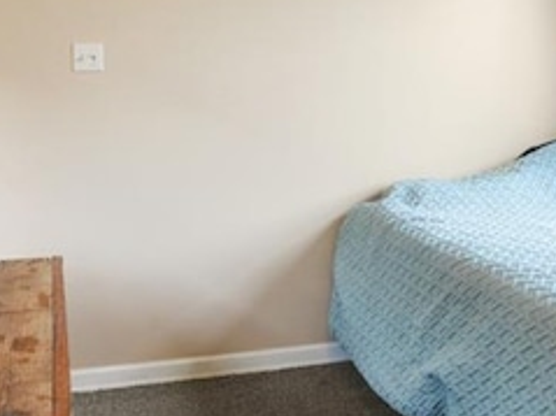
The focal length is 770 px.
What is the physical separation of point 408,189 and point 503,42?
831 millimetres

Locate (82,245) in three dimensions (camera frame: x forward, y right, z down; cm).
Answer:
(302, -71, 12)

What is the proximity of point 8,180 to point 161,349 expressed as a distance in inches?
34.0

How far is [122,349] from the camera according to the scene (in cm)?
312

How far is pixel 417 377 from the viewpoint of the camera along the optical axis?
7.72 feet

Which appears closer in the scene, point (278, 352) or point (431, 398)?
point (431, 398)

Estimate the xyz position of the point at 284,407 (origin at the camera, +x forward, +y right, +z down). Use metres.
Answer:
(2.85, 0.04, 0.69)

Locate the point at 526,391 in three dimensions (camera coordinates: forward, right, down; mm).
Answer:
(1822, 586, 425)

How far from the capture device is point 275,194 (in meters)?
3.14

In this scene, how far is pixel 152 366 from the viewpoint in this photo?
10.3 feet

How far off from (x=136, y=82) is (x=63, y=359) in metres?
1.65

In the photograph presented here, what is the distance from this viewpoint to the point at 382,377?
2629mm

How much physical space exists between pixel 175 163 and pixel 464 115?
4.06ft

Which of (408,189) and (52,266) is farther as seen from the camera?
(408,189)

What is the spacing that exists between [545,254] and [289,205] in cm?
120

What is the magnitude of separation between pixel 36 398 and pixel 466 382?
1.18m

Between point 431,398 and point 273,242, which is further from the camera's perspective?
point 273,242

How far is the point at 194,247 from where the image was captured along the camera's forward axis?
3.11 meters

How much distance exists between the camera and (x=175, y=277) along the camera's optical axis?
3115mm

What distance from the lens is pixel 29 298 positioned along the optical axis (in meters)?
1.84

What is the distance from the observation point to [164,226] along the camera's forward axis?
3074 mm
